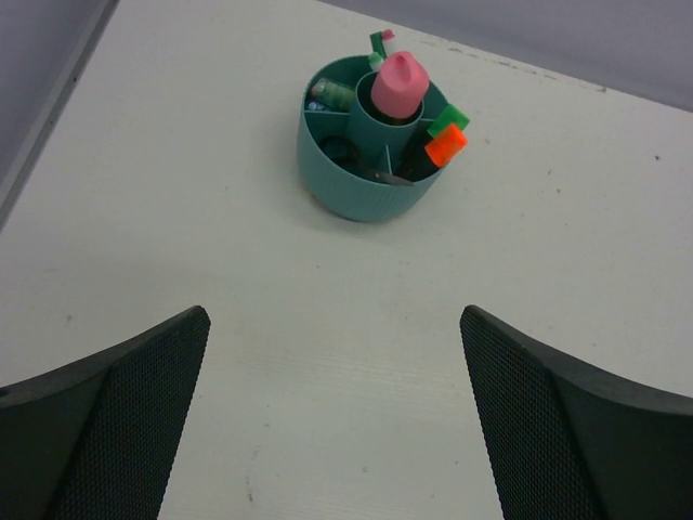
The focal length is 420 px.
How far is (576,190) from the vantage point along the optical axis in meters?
0.536

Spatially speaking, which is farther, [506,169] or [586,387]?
[506,169]

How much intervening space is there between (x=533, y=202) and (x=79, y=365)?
514mm

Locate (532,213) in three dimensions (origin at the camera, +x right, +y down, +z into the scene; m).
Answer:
(0.215, -0.059, 0.506)

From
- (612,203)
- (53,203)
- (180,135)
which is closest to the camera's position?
(53,203)

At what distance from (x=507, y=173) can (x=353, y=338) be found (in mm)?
289

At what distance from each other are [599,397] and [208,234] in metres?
0.389

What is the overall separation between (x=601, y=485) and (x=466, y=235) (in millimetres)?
417

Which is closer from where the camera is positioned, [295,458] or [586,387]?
[586,387]

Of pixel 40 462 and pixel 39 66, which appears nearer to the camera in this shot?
pixel 40 462

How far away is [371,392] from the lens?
1.280 ft

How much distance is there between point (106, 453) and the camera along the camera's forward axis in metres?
0.089

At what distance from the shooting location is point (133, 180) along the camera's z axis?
0.416m

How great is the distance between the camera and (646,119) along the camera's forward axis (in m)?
0.617

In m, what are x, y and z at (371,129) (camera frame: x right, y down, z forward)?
(0.016, -0.116, 0.367)

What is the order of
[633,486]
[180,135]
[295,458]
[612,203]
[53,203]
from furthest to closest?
[612,203]
[180,135]
[53,203]
[295,458]
[633,486]

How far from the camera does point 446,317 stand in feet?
1.423

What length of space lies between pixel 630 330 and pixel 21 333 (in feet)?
1.989

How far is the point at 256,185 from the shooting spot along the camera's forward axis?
442 millimetres

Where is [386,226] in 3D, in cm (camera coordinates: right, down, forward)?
(3.5, -3.9, 45.8)

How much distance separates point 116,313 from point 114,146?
17.5 cm

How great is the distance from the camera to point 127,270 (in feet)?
1.259

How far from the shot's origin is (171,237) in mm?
404
